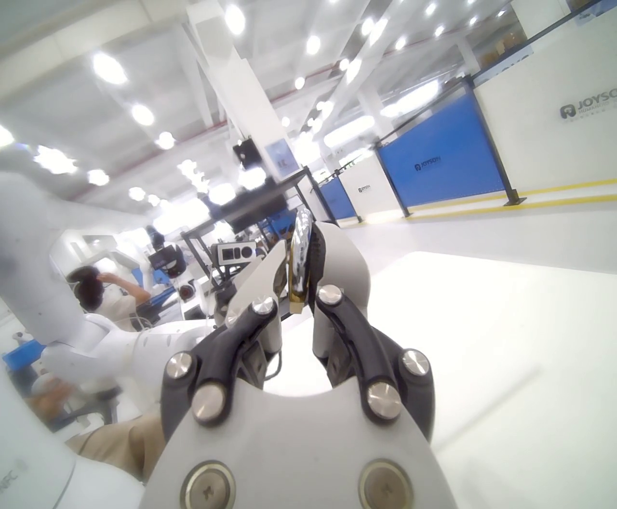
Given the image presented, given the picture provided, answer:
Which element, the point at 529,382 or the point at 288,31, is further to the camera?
the point at 288,31

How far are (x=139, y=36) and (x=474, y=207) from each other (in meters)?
4.395

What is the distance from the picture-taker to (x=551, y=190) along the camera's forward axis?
172.4 cm

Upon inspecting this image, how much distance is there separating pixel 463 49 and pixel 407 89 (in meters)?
1.337

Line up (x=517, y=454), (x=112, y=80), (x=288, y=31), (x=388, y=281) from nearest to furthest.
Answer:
(x=517, y=454) < (x=388, y=281) < (x=112, y=80) < (x=288, y=31)

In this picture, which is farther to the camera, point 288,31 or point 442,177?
point 288,31

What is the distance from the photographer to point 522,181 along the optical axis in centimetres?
188.7

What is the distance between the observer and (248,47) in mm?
3421

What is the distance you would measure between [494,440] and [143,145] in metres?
5.851

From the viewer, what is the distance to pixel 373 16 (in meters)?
3.830

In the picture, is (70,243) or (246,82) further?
(70,243)

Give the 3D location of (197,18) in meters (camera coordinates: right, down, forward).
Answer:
(-1.206, -2.548, 2.417)

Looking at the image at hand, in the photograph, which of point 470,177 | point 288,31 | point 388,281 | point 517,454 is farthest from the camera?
point 288,31

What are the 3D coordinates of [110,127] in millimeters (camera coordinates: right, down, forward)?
(-3246, -1972, 3653)

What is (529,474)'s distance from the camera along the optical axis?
182mm

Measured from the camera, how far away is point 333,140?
5.834m

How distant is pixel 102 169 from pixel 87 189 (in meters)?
0.607

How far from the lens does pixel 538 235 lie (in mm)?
1432

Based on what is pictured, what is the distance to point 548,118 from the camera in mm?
1483

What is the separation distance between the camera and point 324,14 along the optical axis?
344.6cm

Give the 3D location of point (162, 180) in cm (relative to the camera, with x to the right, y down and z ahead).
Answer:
(-345.2, -156.8, 548.8)

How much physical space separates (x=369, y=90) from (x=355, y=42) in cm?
111.1

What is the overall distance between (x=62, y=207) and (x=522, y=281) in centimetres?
636.0
